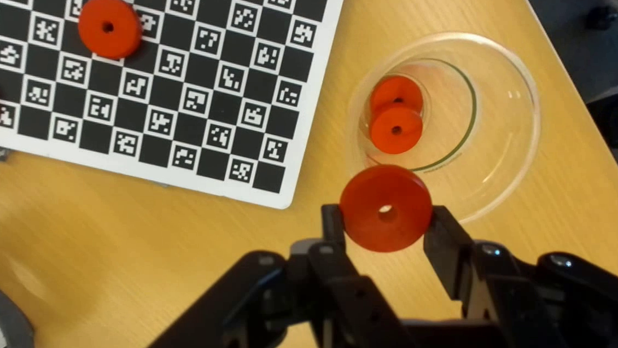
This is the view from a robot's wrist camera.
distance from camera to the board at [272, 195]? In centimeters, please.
About 28.8 cm

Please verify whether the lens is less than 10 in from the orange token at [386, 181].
Yes

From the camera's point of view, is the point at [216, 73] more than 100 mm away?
Yes

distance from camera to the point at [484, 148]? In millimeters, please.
About 307 mm

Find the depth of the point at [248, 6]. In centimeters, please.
About 26.2 cm

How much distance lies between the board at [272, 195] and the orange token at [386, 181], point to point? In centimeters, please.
About 14.6 cm

